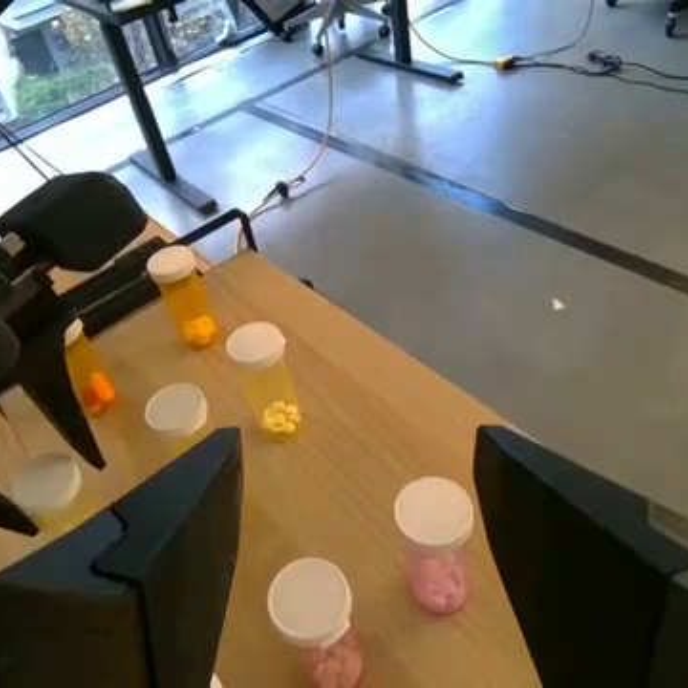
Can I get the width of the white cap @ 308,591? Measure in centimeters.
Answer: 2.6 cm
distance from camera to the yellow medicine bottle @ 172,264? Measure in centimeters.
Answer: 34.6 cm
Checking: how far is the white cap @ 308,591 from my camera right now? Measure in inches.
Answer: 7.7 in
